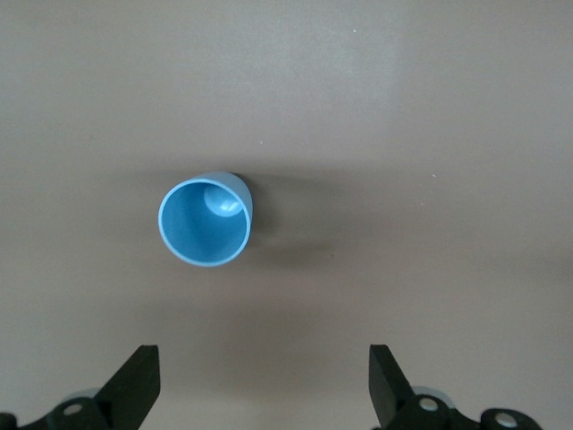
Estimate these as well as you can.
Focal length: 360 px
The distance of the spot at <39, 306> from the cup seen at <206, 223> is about 0.256 meters.
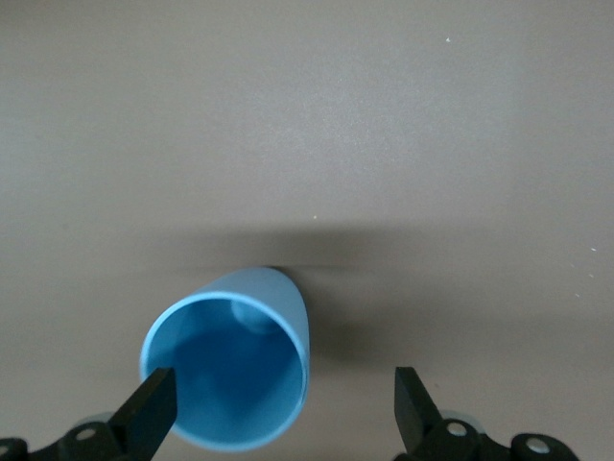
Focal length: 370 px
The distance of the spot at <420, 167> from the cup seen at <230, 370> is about 0.183 meters.
